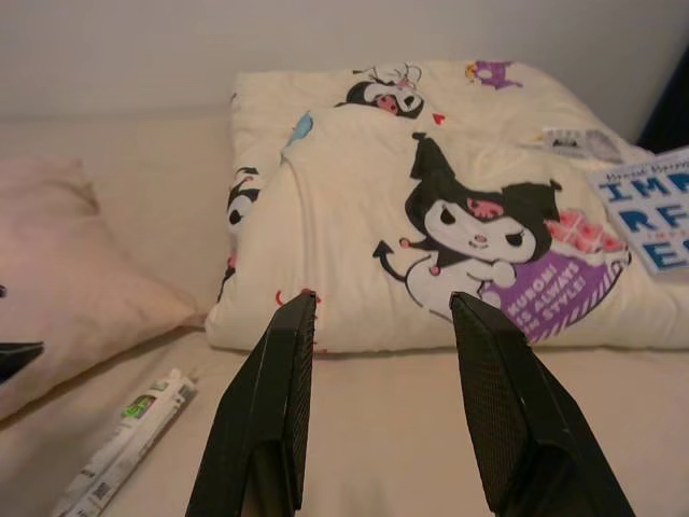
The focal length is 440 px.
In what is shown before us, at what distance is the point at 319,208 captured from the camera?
45.7 centimetres

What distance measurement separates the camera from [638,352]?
17.53 inches

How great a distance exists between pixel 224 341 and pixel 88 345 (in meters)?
0.120

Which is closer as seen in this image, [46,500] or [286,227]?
[46,500]

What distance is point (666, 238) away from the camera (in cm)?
44.3

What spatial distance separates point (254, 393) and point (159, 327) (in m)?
0.398

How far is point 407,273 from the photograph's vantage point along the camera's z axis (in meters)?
0.409

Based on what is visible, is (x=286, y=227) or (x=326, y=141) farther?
(x=326, y=141)

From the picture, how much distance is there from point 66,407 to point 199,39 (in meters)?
0.687

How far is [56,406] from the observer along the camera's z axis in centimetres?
39.8

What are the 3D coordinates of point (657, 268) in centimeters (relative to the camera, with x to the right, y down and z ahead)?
(30.2, 1.6, 41.8)

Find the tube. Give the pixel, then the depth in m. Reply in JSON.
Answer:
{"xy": [124, 435], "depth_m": 0.368}

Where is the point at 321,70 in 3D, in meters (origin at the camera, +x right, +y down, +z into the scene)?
(-0.047, -0.371, 0.891)

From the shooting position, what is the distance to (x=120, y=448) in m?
0.359

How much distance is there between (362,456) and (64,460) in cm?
24.8

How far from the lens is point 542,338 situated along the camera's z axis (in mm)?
419

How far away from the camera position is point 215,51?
0.835 m

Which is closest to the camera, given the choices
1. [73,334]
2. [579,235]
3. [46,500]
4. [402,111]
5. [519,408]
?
[519,408]
